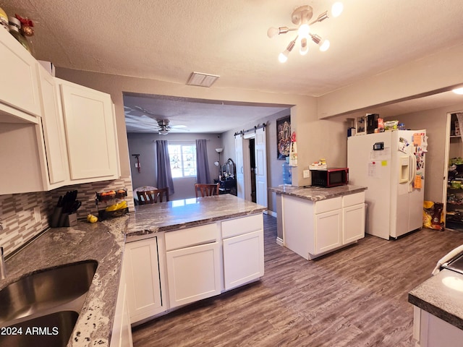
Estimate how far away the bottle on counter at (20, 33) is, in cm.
99.4
